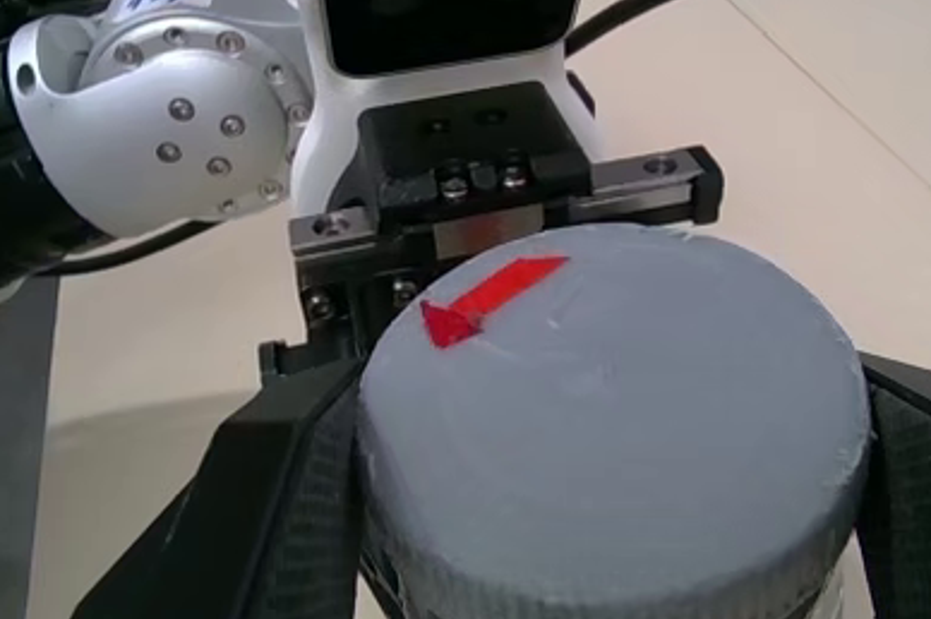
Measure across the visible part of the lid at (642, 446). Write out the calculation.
True size ≈ 4.7 cm
Edges: (363, 446), (865, 446)
Size in the image = 865 - 363 = 502 px
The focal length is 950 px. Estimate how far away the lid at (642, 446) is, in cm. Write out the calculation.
Depth = focal length * true size / size in the image = 950 * 4.7 / 502 = 8.9 cm
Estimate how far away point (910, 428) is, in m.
0.084
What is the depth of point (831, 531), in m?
0.083
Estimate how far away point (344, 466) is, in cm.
8.8
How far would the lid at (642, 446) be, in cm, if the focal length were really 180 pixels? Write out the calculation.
Depth = focal length * true size / size in the image = 180 * 4.7 / 502 = 1.7 cm
